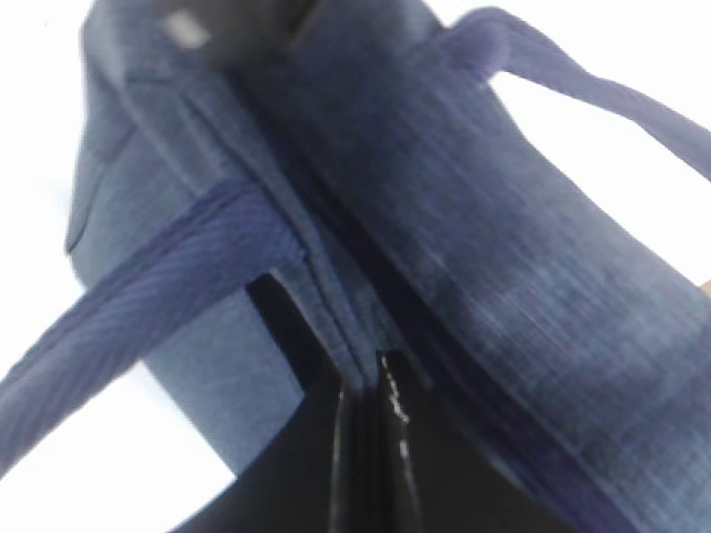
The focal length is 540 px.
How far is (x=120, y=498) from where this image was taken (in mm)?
258

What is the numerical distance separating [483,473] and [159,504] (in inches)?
9.34

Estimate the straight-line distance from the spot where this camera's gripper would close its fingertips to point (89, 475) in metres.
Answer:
0.199

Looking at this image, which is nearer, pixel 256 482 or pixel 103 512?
pixel 256 482

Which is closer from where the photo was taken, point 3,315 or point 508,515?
point 508,515

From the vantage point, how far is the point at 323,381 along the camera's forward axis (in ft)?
0.331

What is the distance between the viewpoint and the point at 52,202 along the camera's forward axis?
0.269 m

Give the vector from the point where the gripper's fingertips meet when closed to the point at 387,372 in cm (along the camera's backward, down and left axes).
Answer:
(1.6, -1.2, -0.3)

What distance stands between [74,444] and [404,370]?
0.217 m

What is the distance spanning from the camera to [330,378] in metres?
0.102

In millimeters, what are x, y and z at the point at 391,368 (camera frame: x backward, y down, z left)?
(-106, 23, -7)

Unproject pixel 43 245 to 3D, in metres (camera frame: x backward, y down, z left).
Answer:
(-0.265, -0.001, 0.150)

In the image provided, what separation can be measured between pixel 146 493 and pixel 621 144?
354mm

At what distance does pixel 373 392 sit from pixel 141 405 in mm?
199

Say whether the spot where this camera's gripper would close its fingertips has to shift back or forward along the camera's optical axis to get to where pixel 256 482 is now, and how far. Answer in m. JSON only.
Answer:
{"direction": "back", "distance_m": 0.049}

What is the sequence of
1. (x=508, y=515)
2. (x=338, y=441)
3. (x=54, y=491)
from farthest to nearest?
(x=54, y=491) → (x=338, y=441) → (x=508, y=515)

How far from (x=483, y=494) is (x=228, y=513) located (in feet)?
0.101

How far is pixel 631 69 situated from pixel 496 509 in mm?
393

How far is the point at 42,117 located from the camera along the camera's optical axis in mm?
274

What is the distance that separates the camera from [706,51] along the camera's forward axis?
1.304 ft

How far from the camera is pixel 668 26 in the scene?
394 millimetres

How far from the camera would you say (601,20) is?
378 mm

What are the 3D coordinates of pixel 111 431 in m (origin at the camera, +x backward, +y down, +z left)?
(-0.261, 0.087, 0.116)

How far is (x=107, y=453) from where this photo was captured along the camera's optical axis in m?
0.260

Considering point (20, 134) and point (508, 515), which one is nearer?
point (508, 515)

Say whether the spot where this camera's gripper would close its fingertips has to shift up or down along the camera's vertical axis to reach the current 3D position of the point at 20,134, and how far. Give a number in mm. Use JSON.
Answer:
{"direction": "up", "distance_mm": 91}

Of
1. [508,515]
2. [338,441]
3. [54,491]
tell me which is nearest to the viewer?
[508,515]
